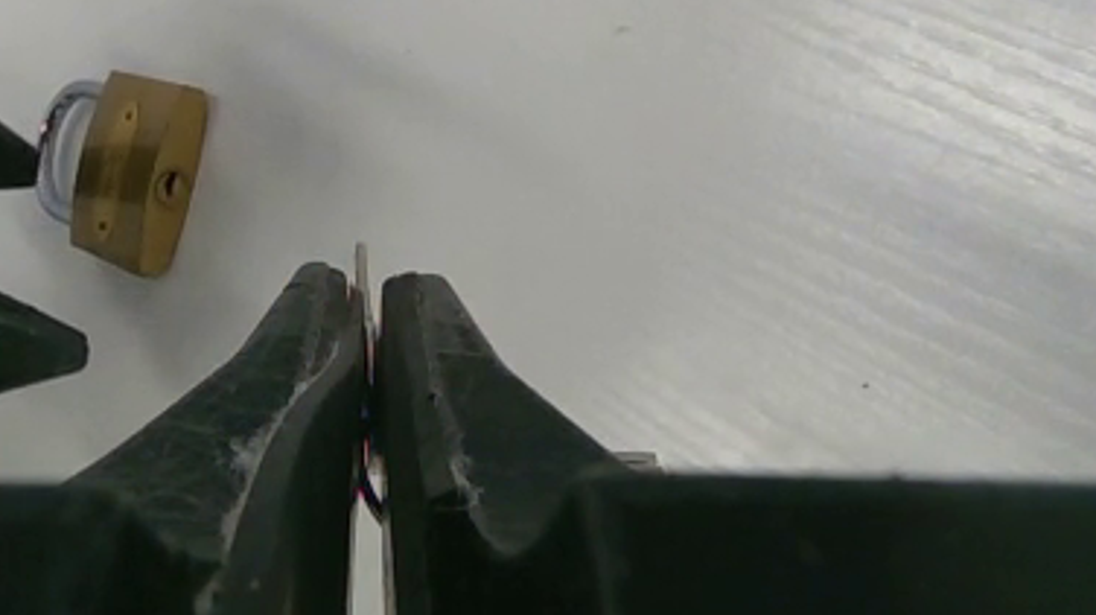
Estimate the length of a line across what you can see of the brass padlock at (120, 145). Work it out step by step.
True size: about 6.3 cm
Opposite edges: (97, 254), (135, 78)
Size in pixels = sqrt((135 - 97)^2 + (254 - 78)^2) = 180 px
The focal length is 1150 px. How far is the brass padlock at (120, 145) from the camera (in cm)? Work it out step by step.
Distance from the camera = focal length * true size / size in pixels = 1150 * 6.3 / 180 = 40.2 cm
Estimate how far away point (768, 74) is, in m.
0.250
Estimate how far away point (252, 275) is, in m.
0.361
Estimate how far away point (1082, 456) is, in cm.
19.6
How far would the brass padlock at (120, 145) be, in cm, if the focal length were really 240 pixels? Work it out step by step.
Distance from the camera = focal length * true size / size in pixels = 240 * 6.3 / 180 = 8.4 cm
